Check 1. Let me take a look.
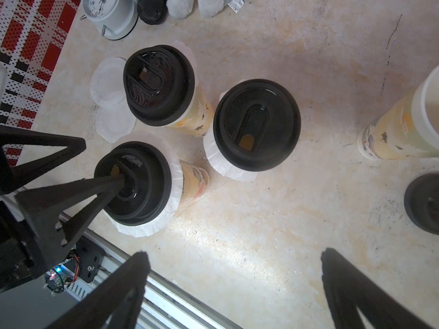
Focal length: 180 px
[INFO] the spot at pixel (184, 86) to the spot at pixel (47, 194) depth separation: 7.5 cm
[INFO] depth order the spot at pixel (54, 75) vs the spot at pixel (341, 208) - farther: the spot at pixel (54, 75)
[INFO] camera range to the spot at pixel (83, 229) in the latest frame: 17.2 cm
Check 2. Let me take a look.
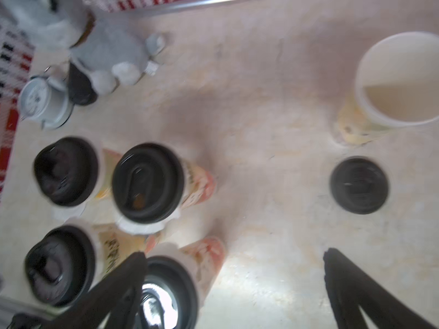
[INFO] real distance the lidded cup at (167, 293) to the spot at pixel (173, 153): 13.7 cm
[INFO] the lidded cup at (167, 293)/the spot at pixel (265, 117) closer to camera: the lidded cup at (167, 293)
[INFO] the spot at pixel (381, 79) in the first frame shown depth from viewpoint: 30.9 cm
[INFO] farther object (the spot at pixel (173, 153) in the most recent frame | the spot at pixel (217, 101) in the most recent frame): the spot at pixel (217, 101) in the most recent frame
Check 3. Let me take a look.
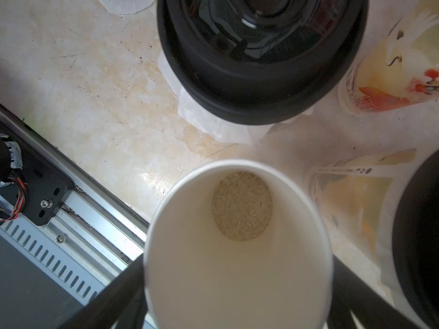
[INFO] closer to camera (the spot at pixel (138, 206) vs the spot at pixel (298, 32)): the spot at pixel (298, 32)
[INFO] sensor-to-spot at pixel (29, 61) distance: 28.4 cm
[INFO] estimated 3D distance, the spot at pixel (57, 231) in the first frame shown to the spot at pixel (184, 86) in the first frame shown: 16.6 cm
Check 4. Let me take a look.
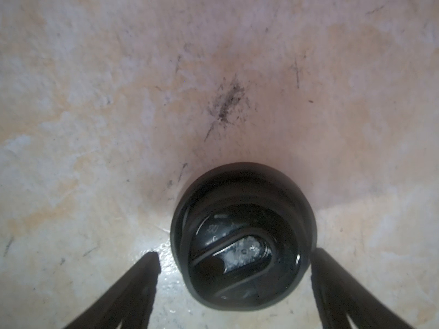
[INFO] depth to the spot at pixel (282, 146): 10.6 cm
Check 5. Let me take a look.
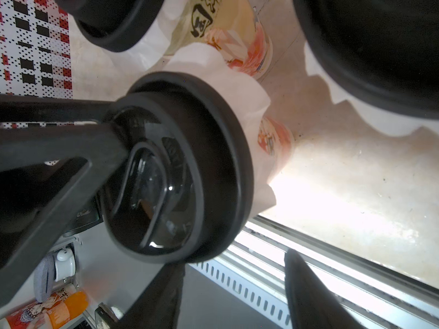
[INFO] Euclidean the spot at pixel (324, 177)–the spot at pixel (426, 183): 8.7 cm
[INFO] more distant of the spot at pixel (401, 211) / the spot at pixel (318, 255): the spot at pixel (318, 255)
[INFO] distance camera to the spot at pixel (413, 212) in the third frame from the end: 7.2 cm
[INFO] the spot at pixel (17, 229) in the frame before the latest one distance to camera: 13.2 cm
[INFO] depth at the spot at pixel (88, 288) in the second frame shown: 24.2 cm
